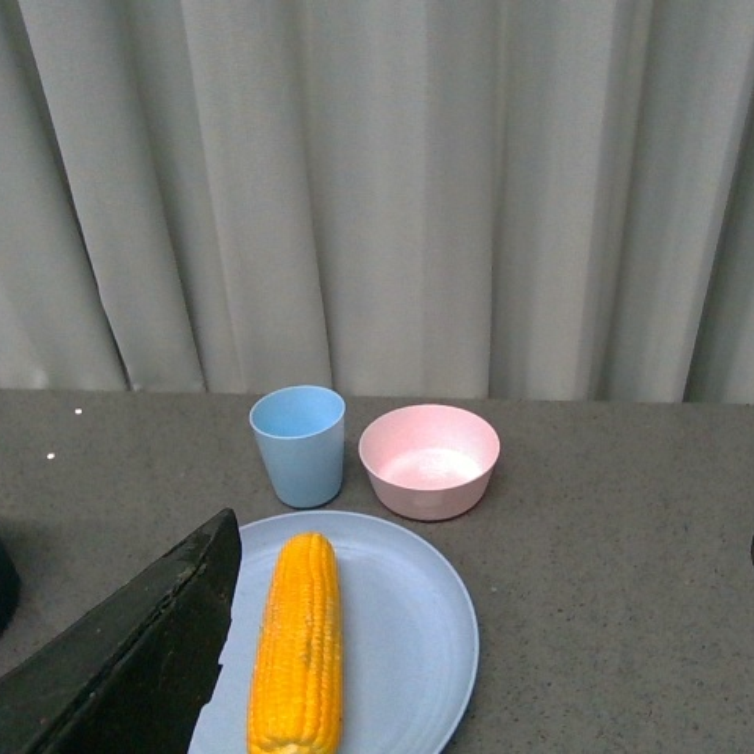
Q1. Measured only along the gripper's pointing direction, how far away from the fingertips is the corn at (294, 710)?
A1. Approximately 11.6 cm

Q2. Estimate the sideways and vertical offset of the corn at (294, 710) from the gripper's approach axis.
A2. 7.9 cm to the left, 23.4 cm down

